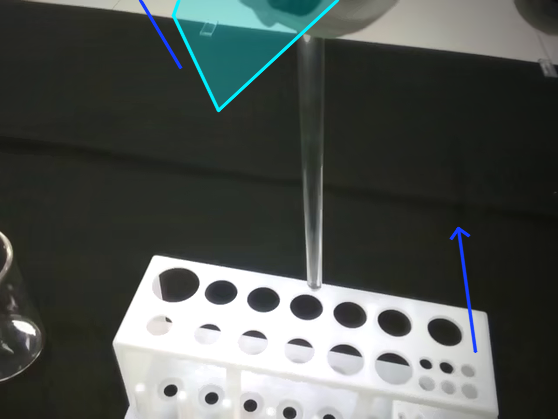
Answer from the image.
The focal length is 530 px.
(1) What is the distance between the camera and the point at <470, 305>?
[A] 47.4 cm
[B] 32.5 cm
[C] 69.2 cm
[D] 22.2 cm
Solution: [A]
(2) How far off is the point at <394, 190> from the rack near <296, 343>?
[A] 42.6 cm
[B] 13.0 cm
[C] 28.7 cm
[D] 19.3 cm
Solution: [C]
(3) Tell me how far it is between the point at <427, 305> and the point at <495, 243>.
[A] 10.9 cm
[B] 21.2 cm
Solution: [B]
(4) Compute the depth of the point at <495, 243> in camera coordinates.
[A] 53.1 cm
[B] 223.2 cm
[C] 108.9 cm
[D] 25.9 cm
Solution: [A]
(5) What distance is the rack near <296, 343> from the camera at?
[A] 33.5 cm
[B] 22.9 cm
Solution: [A]
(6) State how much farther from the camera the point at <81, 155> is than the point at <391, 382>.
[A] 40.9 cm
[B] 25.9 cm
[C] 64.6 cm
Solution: [B]
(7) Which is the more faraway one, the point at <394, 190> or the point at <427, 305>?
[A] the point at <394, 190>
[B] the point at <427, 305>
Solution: [A]
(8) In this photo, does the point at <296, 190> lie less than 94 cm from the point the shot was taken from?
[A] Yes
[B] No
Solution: [A]
